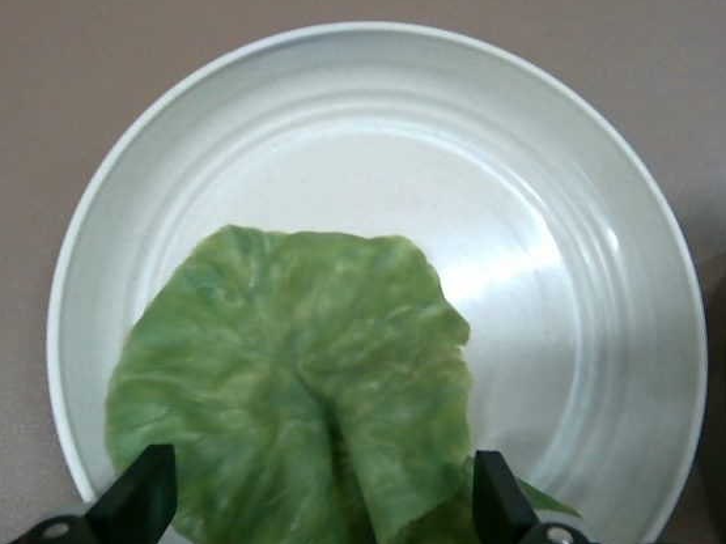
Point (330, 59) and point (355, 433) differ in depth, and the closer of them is point (355, 433).
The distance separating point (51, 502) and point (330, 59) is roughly 17 centimetres.
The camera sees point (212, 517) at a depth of 14 centimetres.
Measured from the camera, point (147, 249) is 17 centimetres away.
